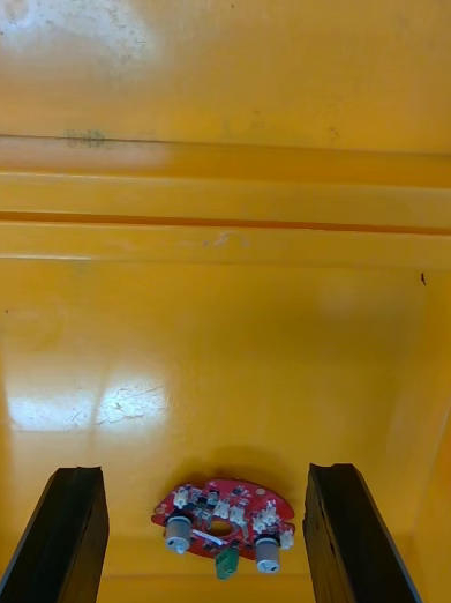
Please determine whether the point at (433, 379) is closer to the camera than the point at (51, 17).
no
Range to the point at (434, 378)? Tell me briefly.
285 mm from the camera.
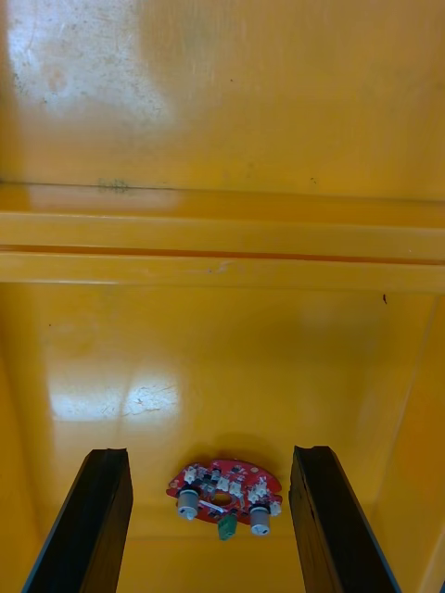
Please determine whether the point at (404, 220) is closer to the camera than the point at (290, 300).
yes
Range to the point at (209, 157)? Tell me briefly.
214 mm from the camera.
